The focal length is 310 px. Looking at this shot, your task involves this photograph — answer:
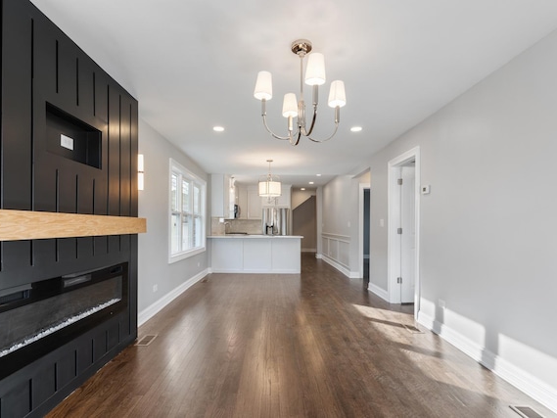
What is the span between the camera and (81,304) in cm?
221

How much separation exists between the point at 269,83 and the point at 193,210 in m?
4.62

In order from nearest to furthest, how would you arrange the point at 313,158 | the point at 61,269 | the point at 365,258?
1. the point at 61,269
2. the point at 313,158
3. the point at 365,258

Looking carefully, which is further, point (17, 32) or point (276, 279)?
point (276, 279)

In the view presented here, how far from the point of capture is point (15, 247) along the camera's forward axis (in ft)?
5.27

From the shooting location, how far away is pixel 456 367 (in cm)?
258

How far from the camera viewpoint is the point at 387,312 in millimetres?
4162

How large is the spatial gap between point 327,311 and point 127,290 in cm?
252

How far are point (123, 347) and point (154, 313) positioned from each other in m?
1.09

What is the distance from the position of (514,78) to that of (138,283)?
12.8 ft

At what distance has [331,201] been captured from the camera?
8859 mm

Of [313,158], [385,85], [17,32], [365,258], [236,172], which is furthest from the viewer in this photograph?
[365,258]

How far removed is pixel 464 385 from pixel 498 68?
2.41m

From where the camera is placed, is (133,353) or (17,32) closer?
(17,32)

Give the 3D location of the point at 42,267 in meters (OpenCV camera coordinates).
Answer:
(-1.41, 0.35, 1.80)

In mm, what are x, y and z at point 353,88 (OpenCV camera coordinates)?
(671, -1078, 2799)

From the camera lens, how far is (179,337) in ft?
10.3

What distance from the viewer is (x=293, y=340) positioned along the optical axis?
3.12 metres

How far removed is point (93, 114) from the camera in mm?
2302

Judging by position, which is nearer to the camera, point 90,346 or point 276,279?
point 90,346

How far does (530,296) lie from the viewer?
220 centimetres

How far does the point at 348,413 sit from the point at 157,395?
49.8 inches

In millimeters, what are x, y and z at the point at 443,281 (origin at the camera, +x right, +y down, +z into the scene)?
(1702, 748, 3262)
